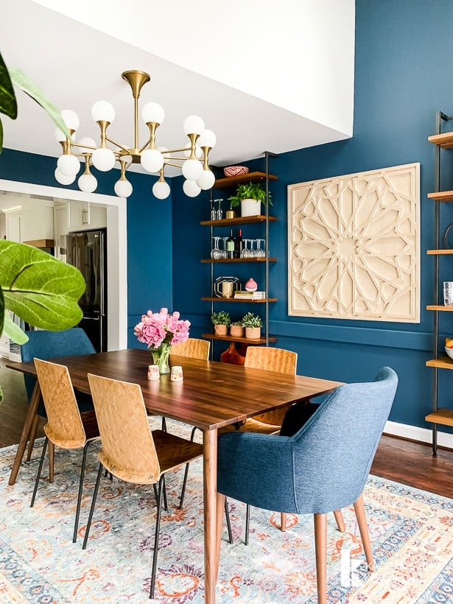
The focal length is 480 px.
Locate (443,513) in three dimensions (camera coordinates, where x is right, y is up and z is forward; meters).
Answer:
(1.12, -1.09, 2.48)

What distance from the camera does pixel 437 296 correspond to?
337 cm

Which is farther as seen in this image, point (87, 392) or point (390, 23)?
point (390, 23)

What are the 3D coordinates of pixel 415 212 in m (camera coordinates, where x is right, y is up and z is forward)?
(1.38, 0.65, 3.51)

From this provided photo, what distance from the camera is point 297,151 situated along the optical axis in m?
4.26

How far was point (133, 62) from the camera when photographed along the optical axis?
2.48m

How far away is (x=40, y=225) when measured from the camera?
21.6ft

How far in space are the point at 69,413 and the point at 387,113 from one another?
3128 millimetres

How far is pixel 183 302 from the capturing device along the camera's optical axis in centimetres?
543

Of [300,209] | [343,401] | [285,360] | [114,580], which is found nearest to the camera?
[343,401]

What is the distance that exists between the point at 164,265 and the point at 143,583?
386cm

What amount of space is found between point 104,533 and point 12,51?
7.83 feet

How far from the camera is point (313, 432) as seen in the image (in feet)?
5.25

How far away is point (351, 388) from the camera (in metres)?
1.58

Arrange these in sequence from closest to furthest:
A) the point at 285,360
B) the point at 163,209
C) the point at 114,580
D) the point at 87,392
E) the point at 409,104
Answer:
the point at 114,580
the point at 87,392
the point at 285,360
the point at 409,104
the point at 163,209

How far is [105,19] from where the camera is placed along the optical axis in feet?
7.20

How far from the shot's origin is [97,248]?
5.37 metres

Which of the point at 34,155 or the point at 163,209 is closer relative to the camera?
the point at 34,155

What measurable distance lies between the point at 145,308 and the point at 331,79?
2.94 metres

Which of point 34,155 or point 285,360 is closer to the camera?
point 285,360

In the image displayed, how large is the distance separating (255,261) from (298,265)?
1.27 ft

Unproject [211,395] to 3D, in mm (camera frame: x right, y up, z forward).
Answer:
(-68, -415, 2123)

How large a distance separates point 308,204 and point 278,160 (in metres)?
0.57
